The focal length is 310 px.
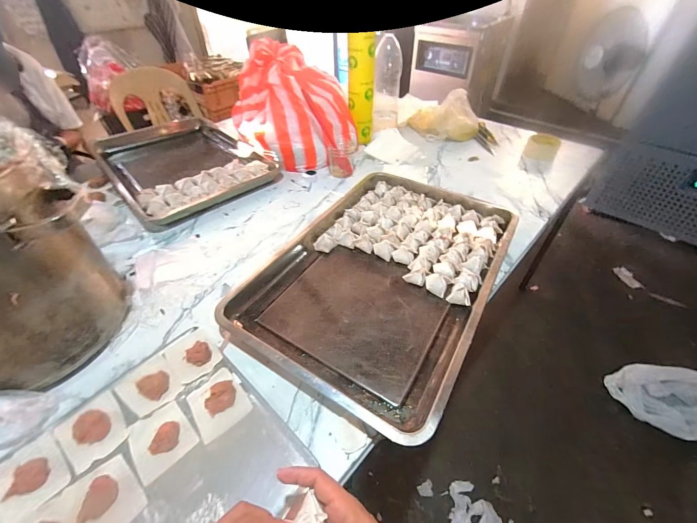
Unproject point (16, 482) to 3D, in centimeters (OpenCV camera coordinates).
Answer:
(-41.7, 27.7, 38.5)

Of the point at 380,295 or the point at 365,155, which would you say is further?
the point at 365,155

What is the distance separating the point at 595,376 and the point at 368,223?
113.6cm

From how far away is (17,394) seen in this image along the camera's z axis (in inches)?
17.31

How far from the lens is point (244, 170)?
0.930 meters

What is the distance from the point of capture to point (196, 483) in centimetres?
38.8

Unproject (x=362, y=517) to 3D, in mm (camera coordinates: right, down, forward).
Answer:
(12, 220, 264)

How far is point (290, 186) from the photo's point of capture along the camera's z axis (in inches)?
35.59

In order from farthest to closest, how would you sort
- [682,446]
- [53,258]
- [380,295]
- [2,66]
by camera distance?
[682,446] → [2,66] → [380,295] → [53,258]

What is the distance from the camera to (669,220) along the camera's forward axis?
5.320ft

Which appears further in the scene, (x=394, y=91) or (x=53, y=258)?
(x=394, y=91)

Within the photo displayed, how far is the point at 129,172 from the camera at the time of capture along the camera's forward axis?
3.097ft

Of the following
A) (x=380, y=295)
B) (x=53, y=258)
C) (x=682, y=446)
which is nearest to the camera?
(x=53, y=258)

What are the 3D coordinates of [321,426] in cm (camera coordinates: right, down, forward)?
(-3.8, 23.3, 43.2)

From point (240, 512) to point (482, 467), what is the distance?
3.155 ft

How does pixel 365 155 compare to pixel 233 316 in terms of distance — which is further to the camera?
pixel 365 155

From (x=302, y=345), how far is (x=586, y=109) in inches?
92.21

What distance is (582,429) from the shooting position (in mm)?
1118

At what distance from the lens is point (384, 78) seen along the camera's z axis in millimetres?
1053

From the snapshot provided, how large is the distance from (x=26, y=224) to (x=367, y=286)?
506mm

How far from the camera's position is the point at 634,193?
1.636m

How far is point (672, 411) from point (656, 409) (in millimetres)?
42

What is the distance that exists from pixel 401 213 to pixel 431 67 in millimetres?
2128
